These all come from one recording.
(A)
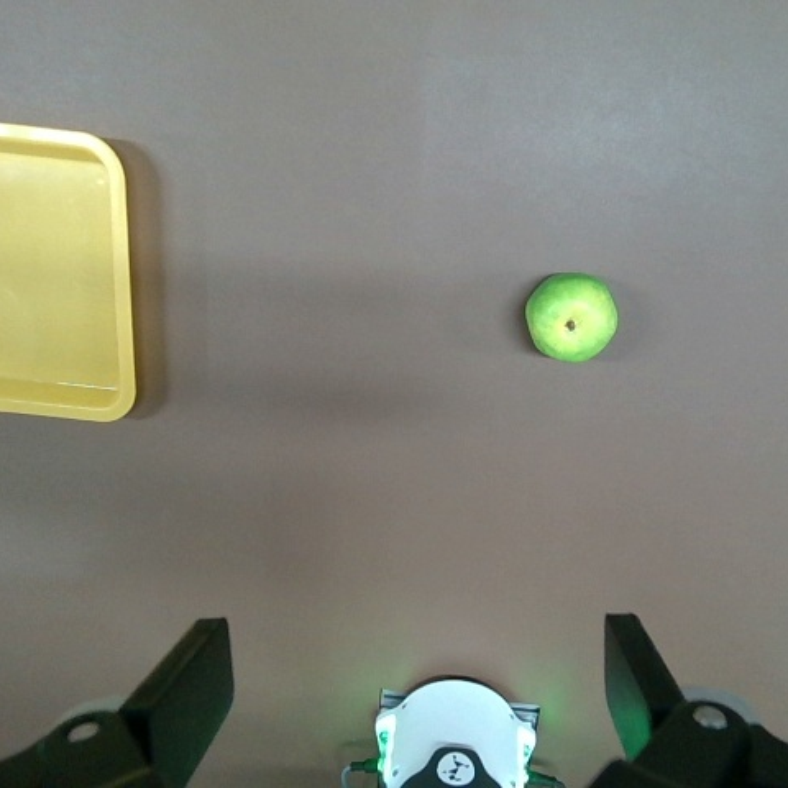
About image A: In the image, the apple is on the right.
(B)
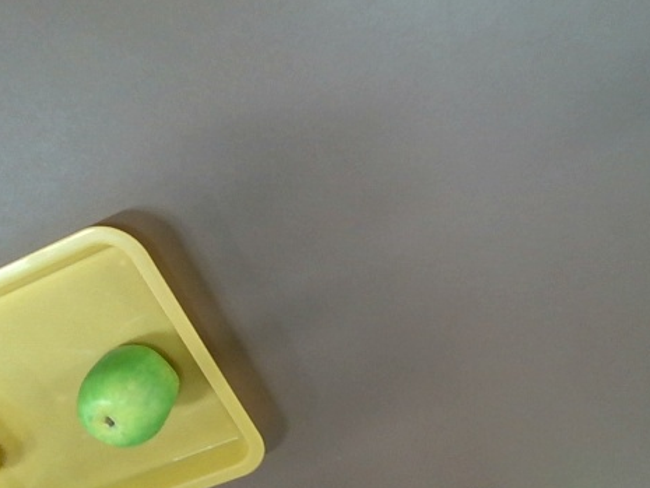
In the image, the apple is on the left.
